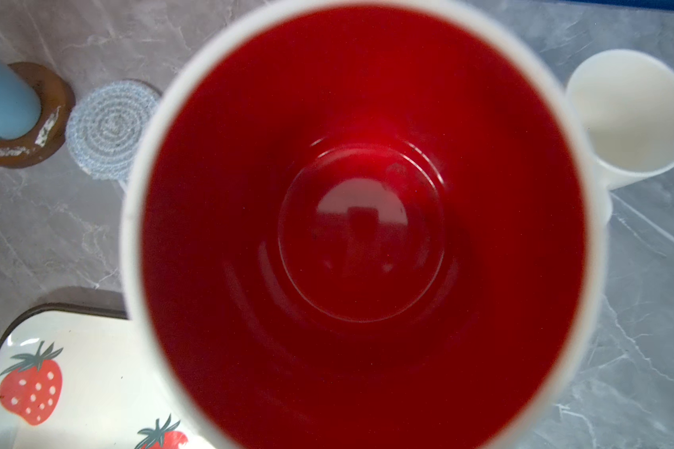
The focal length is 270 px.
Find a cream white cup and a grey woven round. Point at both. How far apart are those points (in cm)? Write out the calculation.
Cream white cup: at (208, 55), depth ~ 4.5 cm
Grey woven round: at (108, 121), depth ~ 28.1 cm
Difference across the image ~ 25.2 cm
Depth difference = 28.1 - 4.5 = 23.6 cm
Total distance = sqrt(difference across the image**2 + depth difference**2) = sqrt(25.2**2 + 23.6**2) = 34.5 cm
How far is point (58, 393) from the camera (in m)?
0.240
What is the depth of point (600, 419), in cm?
23.9
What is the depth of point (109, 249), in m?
0.266
